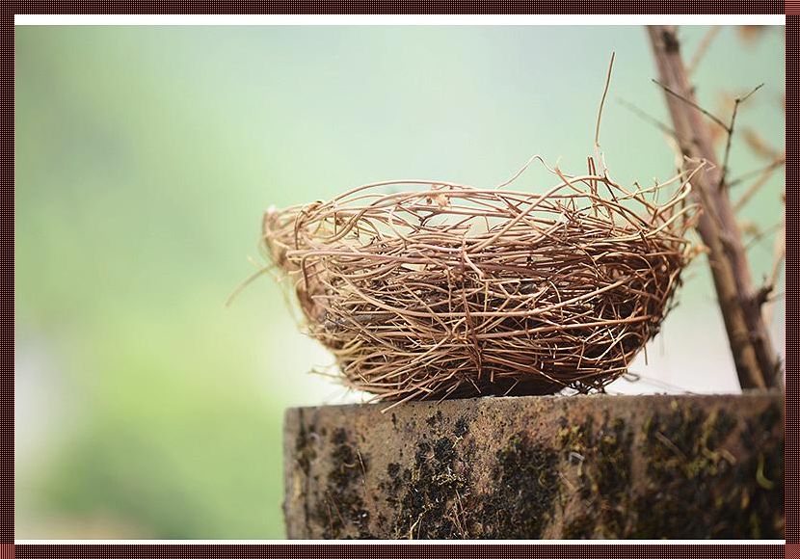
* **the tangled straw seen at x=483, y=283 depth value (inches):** 13.2
